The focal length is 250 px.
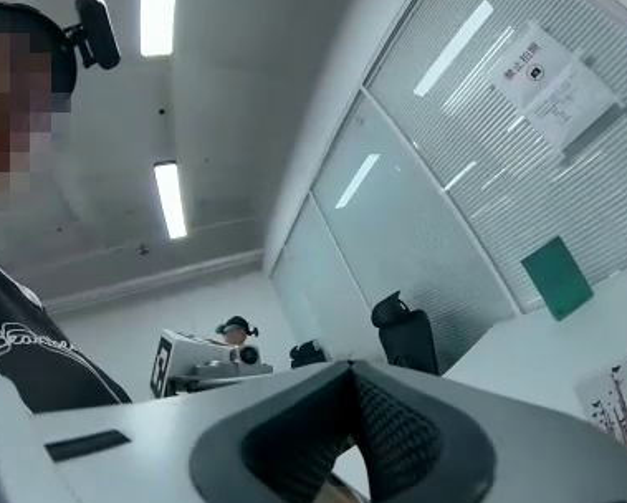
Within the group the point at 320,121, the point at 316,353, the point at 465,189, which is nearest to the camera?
the point at 465,189

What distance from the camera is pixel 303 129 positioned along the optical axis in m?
2.269

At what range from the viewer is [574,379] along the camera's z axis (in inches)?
13.06

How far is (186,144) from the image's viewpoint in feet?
9.586

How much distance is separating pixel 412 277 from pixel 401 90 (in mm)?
1170

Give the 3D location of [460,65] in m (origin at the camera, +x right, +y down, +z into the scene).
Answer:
(0.672, -0.902, 0.886)

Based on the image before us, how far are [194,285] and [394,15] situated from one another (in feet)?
14.391

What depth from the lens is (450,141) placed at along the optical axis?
1066mm

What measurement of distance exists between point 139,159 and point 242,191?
5.183ft

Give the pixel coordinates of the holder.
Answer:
[626, 409]

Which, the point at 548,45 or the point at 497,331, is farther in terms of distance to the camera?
the point at 497,331

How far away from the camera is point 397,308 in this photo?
133.7 cm

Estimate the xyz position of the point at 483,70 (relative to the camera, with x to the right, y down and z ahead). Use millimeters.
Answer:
(735, -825, 800)

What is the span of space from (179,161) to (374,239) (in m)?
2.823

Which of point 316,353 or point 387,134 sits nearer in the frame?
point 387,134

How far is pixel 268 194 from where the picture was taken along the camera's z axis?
3456 millimetres

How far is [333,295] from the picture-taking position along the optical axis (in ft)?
8.316

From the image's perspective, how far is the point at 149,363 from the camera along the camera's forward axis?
11.267 ft
